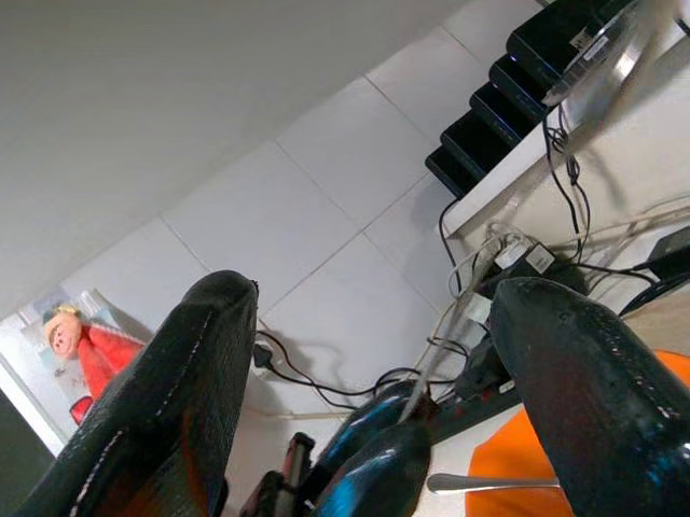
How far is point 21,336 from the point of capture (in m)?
0.82

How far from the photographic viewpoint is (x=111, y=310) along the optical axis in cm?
83.9

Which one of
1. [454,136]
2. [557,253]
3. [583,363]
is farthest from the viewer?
[454,136]

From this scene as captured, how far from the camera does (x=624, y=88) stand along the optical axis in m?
0.48

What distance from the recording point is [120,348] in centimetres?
75.5

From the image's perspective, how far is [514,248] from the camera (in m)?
0.76

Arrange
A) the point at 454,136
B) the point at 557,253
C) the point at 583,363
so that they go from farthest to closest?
the point at 454,136, the point at 557,253, the point at 583,363

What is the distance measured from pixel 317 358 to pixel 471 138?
52.6 cm

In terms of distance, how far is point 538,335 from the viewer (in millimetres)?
84

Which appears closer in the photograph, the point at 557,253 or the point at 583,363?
the point at 583,363

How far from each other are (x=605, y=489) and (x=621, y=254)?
2.137ft

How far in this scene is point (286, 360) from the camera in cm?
85.2

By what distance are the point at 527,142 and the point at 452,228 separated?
302 millimetres

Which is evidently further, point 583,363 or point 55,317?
point 55,317

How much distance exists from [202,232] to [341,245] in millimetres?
294

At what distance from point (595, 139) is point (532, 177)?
0.436 feet

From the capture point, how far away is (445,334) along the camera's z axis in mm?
879

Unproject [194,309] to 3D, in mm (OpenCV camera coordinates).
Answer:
(-26, 9, 75)

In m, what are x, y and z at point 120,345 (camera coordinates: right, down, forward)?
(-0.393, 0.156, 0.759)

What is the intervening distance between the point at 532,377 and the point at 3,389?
0.99m

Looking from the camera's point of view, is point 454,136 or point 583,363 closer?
point 583,363

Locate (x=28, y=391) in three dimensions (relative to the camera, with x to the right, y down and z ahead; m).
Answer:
(-0.578, 0.247, 0.793)

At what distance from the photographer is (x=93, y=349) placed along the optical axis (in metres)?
0.76
